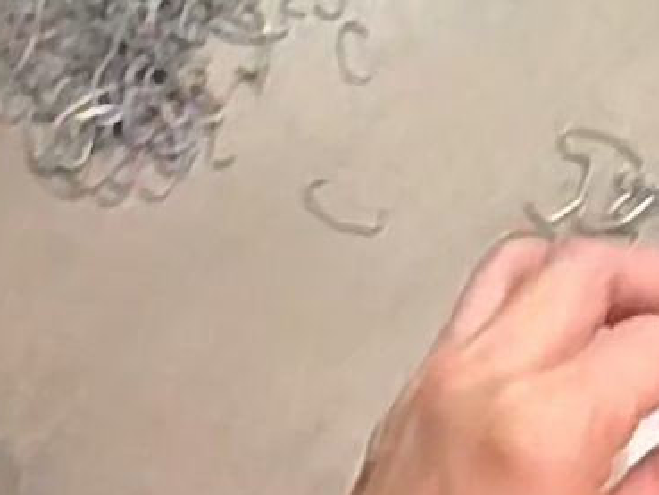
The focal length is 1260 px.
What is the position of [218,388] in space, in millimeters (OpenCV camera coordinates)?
(-38, 49, 446)

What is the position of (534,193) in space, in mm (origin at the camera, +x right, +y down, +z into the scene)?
(77, -20, 463)

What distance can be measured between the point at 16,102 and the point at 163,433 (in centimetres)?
14.1

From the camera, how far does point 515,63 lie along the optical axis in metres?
0.48

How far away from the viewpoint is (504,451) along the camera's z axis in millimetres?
244

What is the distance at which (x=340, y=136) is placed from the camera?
0.48 metres

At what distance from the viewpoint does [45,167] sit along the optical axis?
0.47 meters

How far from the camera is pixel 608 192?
18.14 inches

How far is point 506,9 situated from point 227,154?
0.12m

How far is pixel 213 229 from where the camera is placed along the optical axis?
0.47 m

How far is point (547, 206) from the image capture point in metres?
0.46

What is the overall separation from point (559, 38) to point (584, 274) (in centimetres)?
22.6

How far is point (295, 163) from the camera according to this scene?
47.4 centimetres

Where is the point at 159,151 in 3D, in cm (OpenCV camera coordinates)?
(-6.3, -3.6, 47.5)

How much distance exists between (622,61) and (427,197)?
0.10m

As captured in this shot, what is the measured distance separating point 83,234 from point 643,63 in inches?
8.74

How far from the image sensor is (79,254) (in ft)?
1.52
